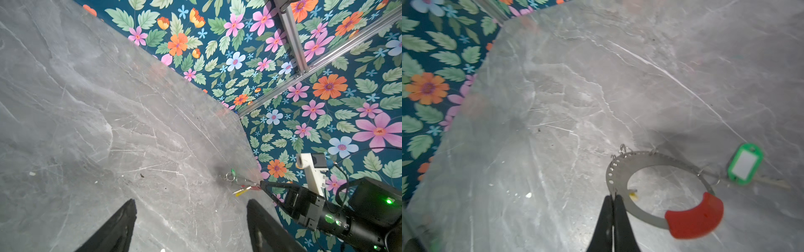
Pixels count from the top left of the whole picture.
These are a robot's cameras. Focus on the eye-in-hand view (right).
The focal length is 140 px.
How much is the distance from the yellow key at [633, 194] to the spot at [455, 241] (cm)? 41.1
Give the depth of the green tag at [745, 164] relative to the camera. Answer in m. 0.167
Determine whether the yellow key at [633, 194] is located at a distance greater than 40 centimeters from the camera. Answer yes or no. no
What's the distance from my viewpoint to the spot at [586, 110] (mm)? 282
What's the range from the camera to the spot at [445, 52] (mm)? 519
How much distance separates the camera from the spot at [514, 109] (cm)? 37.5
